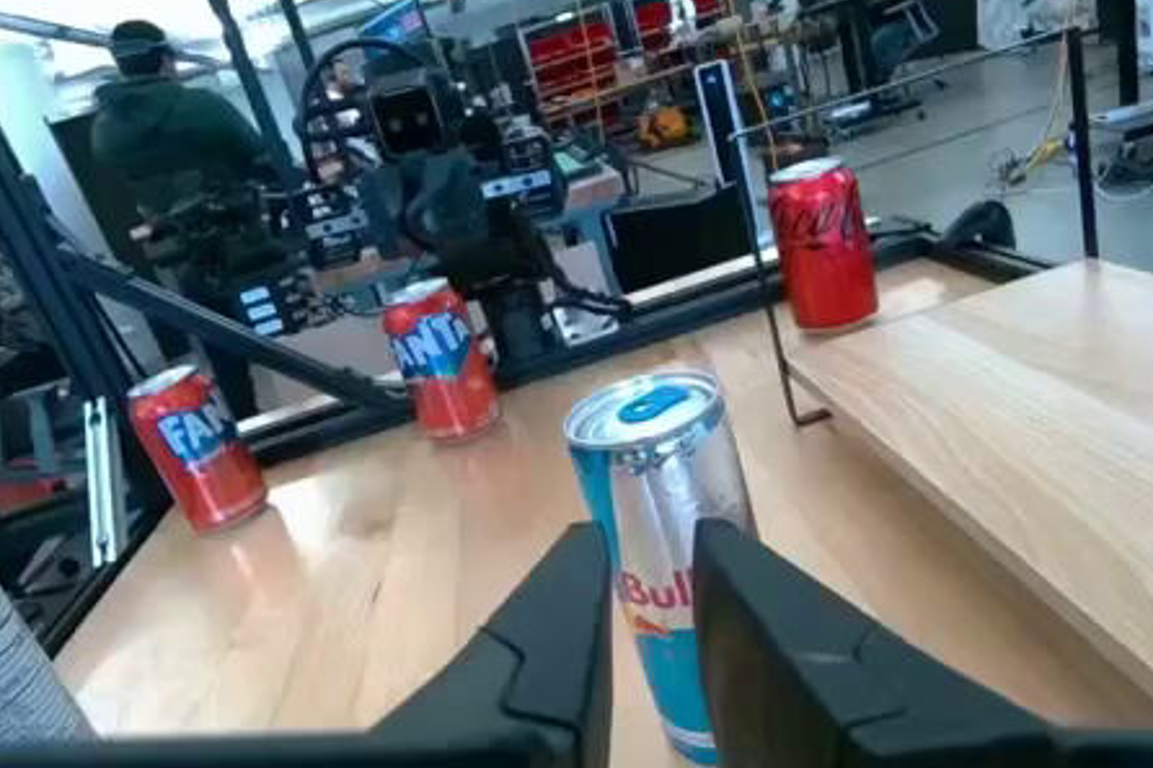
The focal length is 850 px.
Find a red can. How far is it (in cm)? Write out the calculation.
Position in the image: (177, 409)
Opposite edges: (158, 376), (234, 520)
Size in the image = √((234 − 158)² + (520 − 376)²) = 163 px
Physical size ≈ 12.2 cm
Distance = focal length × physical size / size in the image = 850 × 12.2 / 163 = 63.6 cm
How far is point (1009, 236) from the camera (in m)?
0.714
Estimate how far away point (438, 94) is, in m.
0.562
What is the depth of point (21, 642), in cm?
29.0
